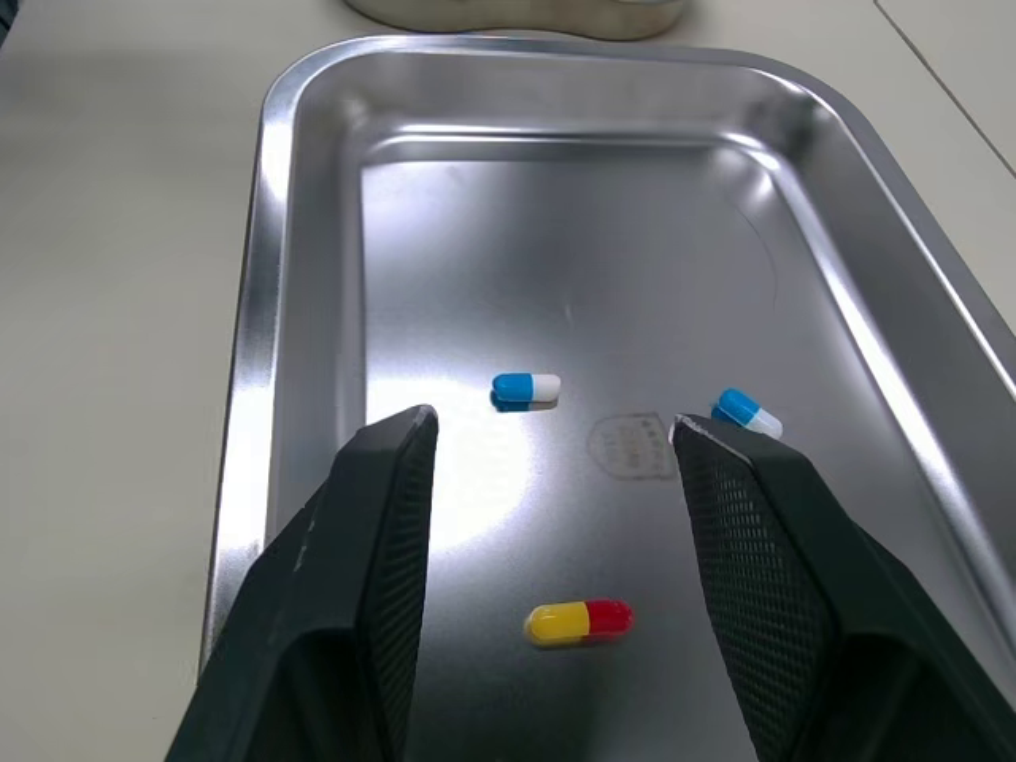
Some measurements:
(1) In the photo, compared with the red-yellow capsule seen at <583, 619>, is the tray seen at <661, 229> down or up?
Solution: up
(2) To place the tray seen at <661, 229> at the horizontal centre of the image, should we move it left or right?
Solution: left
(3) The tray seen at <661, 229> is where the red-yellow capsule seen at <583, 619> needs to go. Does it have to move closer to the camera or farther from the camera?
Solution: farther
